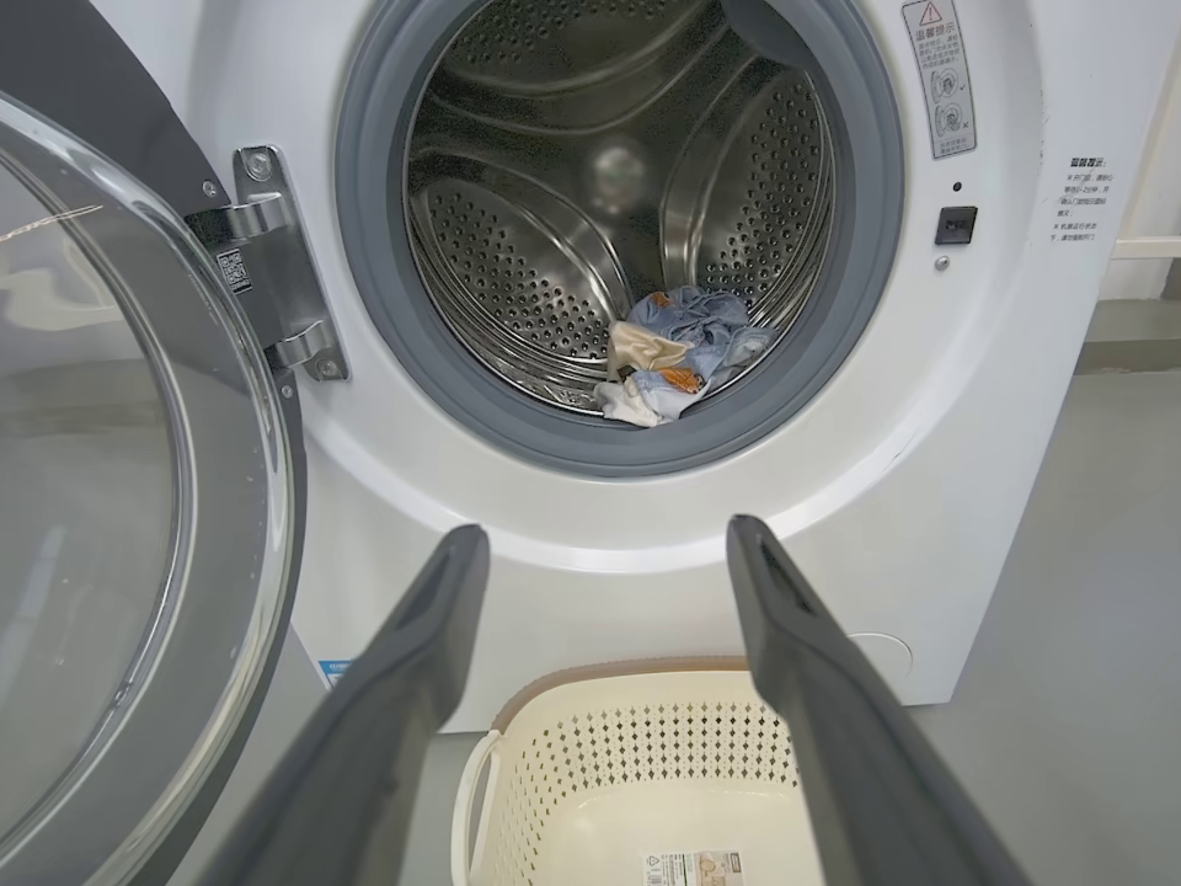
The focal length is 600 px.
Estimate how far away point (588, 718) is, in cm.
50.2
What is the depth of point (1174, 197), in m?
1.15
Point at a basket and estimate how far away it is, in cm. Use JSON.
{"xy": [637, 764], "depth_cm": 52.7}
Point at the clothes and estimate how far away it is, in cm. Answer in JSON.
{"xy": [683, 351], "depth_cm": 49.2}
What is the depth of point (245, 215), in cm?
30.2
